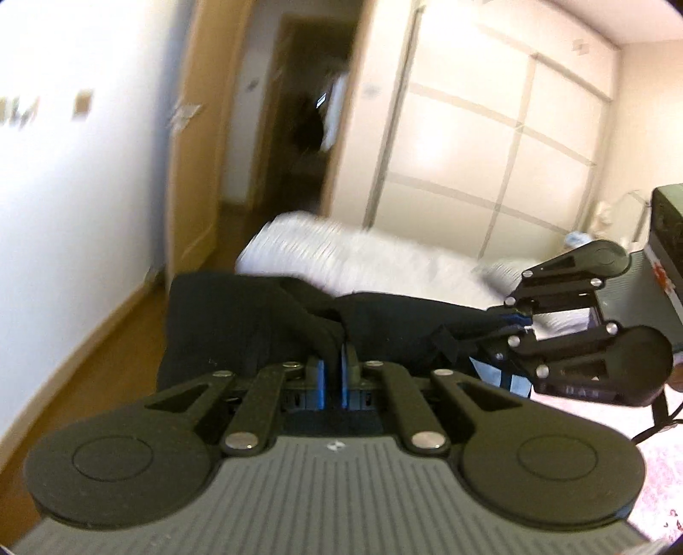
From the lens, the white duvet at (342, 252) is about 93 cm away.
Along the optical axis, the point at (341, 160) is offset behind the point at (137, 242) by 48 cm.
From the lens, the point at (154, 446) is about 5 cm away.
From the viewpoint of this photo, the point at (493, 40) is 150 cm away.
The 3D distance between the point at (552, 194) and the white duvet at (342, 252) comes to 206 cm.
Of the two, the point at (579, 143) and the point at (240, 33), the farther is the point at (579, 143).
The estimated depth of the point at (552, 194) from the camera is 200 cm.
